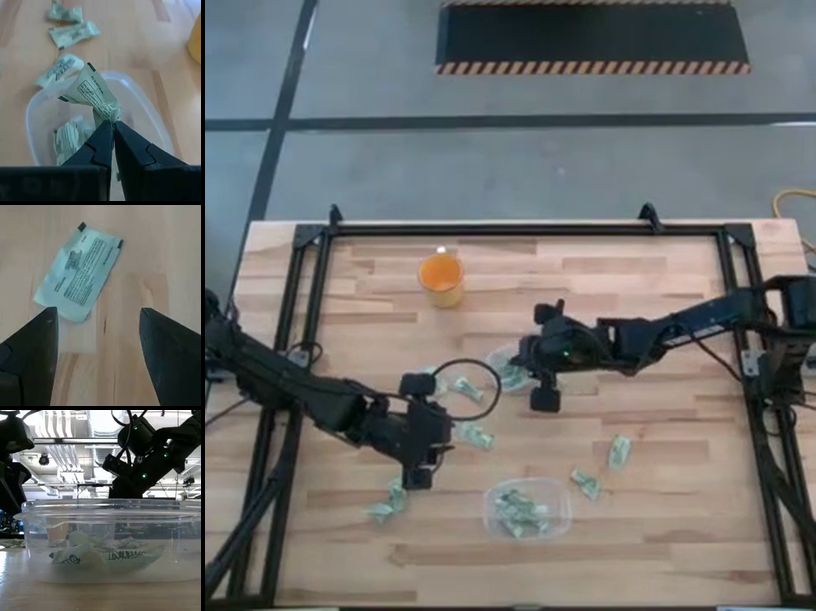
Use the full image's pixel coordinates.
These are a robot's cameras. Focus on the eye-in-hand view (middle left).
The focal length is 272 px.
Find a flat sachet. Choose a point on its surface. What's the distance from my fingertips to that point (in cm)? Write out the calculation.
Where the fingertips would meet: at (100, 319), depth ≈ 11.0 cm
Flat sachet: at (80, 271), depth ≈ 17.0 cm
Ahead = object depth - fingertip depth = 17.0 - 11.0 = 6.0 cm
Right of the fingertips ≈ -0.7 cm
Down from the fingertips ≈ -1.9 cm
Straight-line distance = √(ahead² + right² + down²) = √(6.0² + (-0.7)² + (-1.9)²) = 6.3 cm
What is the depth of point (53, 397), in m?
0.15
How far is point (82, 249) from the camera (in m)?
0.17
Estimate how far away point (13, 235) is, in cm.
18.6
